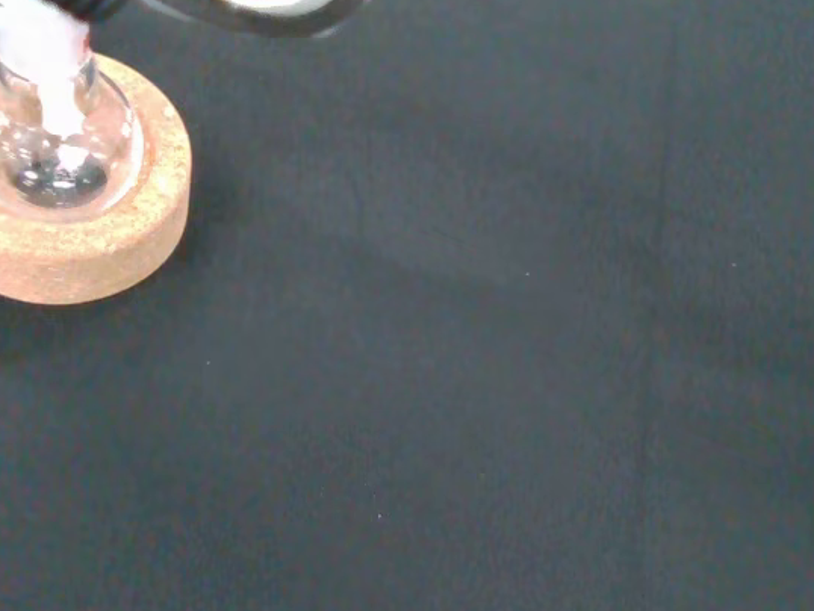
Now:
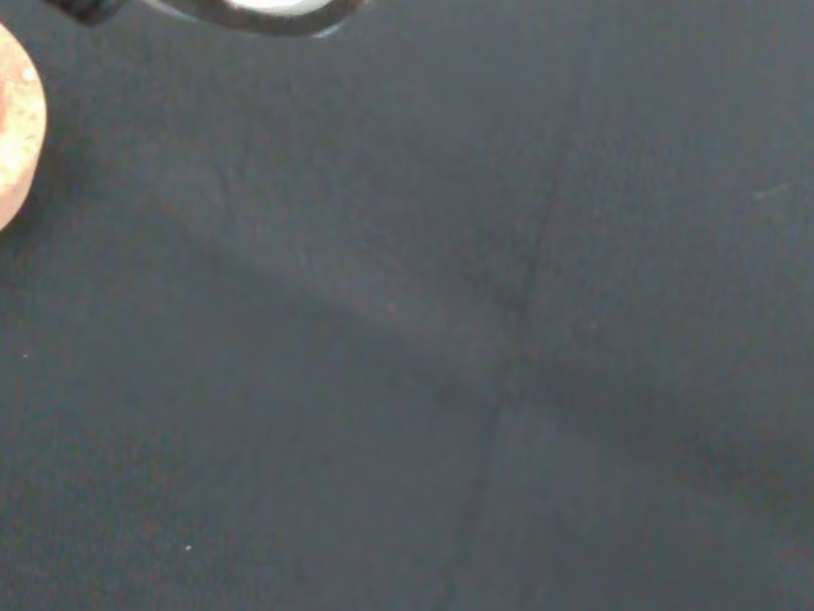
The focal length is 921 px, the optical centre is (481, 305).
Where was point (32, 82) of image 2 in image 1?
[173, 117]
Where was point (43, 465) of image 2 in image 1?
[239, 455]
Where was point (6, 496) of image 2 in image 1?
[212, 486]
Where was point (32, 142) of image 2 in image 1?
[182, 169]
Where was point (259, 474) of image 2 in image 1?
[431, 441]
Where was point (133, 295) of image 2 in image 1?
[292, 297]
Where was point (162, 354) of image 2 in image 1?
[325, 345]
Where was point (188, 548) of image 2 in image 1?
[379, 516]
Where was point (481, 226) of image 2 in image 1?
[601, 186]
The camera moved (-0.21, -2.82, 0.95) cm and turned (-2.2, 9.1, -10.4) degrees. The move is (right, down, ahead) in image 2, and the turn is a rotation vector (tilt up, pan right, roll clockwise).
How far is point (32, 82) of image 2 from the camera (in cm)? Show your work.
Same point in image 1: (173, 117)
Lens distortion: small
Without the rotation = (173, 117) rotated by (2.2, -9.1, 10.4) degrees = (43, -5)
Shift in y = -5 - 82 = -87 px
Pixels from centre = -5 - 305 = -310 px
Depth = (focal length × move down - pixels from centre × move ahead) / shift = (921 × (-2.82) - (-310) × 0.95) / (-87) = (-2597.22 - (-294.5)) / (-87) = -2302.72 / (-87) = 26.5 cm
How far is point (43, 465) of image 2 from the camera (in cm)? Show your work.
Same point in image 1: (239, 455)
Lens distortion: small
Without the rotation = (239, 455) rotated by (2.2, -9.1, 10.4) degrees = (55, 365)
Shift in y = 365 - 465 = -100 px
Pixels from centre = 365 - 305 = 60 px
Depth = (focal length × move down - pixels from centre × move ahead) / shift = (921 × (-2.82) - 60 × 0.95) / (-100) = (-2597.22 - 57) / (-100) = -2654.22 / (-100) = 26.5 cm
